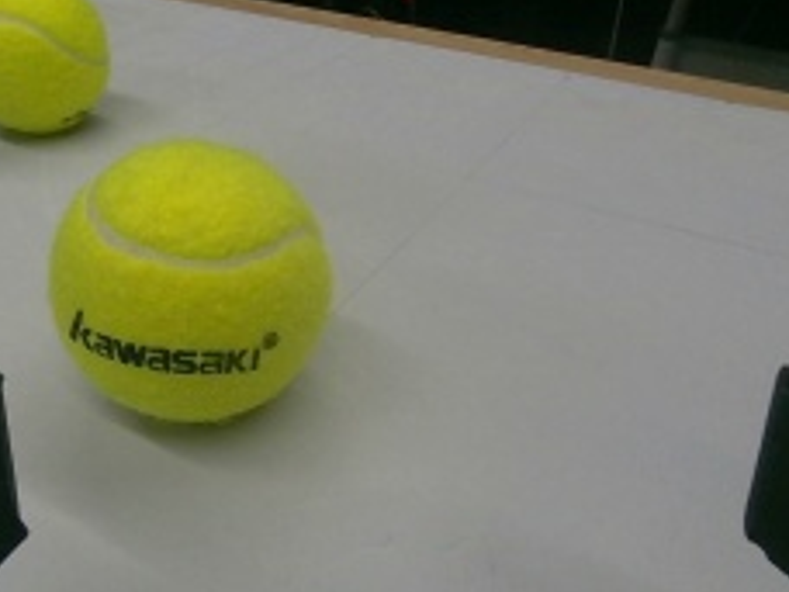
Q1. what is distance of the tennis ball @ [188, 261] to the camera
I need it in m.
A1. Around 0.155 meters.

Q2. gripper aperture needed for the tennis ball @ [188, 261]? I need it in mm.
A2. roughly 60 millimeters

